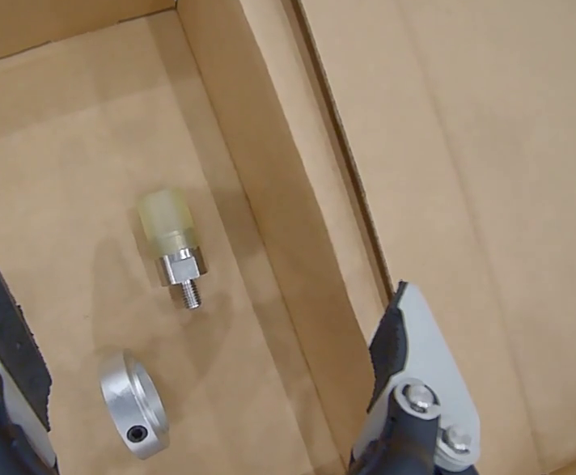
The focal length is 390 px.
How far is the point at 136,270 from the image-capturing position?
0.632 feet

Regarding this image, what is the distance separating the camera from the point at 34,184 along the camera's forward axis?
0.182 meters

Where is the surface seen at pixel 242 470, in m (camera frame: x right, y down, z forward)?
(-0.023, 0.124, 0.197)

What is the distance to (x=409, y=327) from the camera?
4.19 inches

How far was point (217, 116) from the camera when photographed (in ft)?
0.706

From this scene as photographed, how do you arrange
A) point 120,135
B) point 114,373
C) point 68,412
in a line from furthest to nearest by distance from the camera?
point 120,135 > point 68,412 > point 114,373

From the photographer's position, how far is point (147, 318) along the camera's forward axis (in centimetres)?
19.2

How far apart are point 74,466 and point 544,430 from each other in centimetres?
22.9

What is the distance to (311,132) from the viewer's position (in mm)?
159

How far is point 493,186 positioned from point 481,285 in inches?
1.83

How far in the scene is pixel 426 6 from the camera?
0.663 ft

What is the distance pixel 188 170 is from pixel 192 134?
20 millimetres

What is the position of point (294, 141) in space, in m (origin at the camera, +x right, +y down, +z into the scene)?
(0.002, -0.037, 0.156)

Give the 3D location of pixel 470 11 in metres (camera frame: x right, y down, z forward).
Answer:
(0.086, -0.107, 0.207)

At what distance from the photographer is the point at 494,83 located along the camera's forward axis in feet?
0.677

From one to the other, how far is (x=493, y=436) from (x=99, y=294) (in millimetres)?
192

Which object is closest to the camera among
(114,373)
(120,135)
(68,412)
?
(114,373)

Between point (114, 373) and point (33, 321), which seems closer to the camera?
point (114, 373)

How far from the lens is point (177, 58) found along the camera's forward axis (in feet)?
0.699

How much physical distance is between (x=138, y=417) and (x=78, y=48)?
0.193 m

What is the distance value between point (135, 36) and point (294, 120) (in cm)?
12.0

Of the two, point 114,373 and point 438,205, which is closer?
point 114,373

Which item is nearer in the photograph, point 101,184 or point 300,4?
point 300,4
